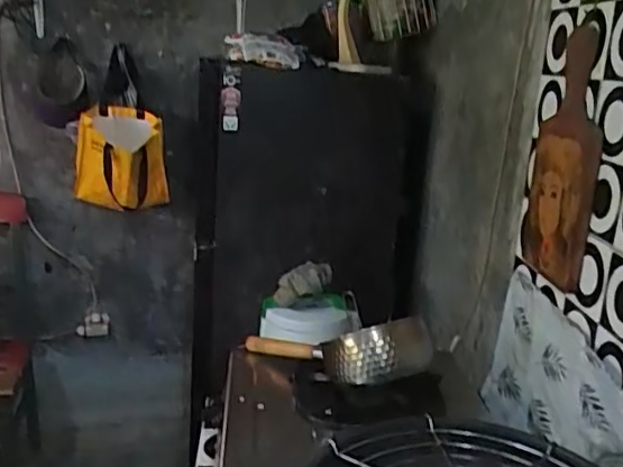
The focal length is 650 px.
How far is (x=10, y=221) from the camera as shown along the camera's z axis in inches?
71.38

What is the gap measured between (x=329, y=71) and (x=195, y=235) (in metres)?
0.685

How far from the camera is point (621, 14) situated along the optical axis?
0.783m

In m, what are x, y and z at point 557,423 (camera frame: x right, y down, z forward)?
(0.348, 0.270, 0.928)

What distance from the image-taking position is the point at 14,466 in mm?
1891

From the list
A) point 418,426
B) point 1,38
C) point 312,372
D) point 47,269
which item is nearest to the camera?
point 418,426

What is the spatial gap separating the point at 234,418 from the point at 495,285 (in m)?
0.535

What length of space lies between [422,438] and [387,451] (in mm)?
46

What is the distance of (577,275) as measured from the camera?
34.00 inches

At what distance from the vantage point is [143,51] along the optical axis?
1637 mm

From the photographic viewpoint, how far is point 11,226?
1824mm

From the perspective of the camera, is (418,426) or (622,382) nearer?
(418,426)

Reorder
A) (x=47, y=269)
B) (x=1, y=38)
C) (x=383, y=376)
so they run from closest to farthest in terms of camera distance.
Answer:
(x=383, y=376), (x=1, y=38), (x=47, y=269)

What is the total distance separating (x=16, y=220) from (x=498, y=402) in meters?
1.383

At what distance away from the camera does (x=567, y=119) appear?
911 mm

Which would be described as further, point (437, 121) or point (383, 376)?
point (437, 121)

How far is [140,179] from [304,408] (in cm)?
91.9

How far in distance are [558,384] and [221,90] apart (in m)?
0.864

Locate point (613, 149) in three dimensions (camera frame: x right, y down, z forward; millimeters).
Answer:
(360, -100, 781)

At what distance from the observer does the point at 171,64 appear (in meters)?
1.604

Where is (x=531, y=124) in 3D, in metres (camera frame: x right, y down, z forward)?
(0.351, -0.174, 1.043)

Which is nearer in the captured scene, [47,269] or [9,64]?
[9,64]

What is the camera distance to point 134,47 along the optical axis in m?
1.646
